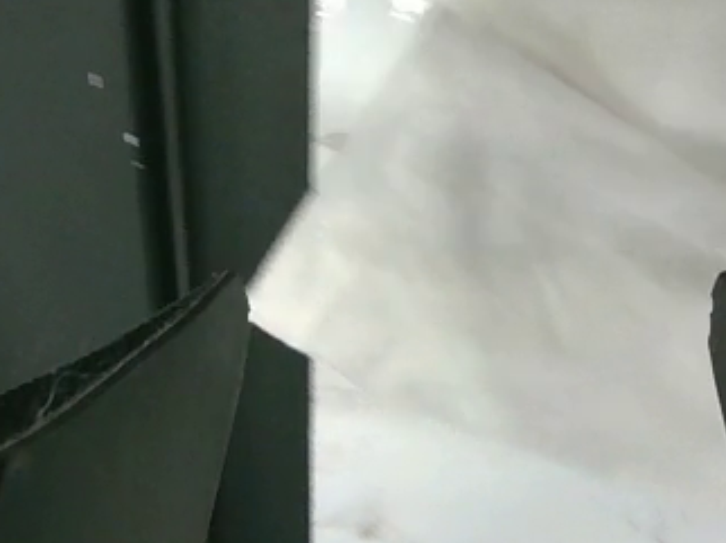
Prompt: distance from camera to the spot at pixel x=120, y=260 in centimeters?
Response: 22.5

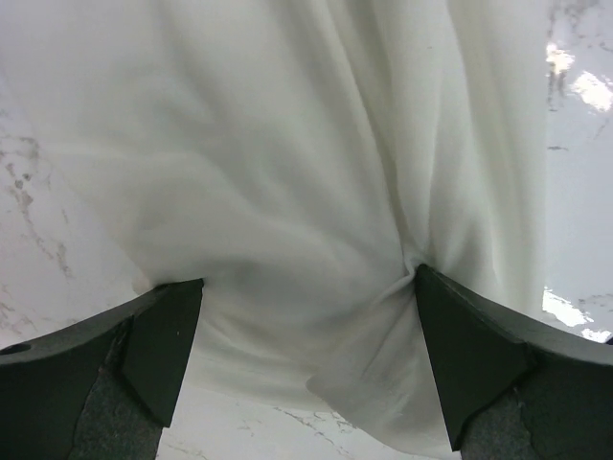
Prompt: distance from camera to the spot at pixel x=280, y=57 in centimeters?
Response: 12.3

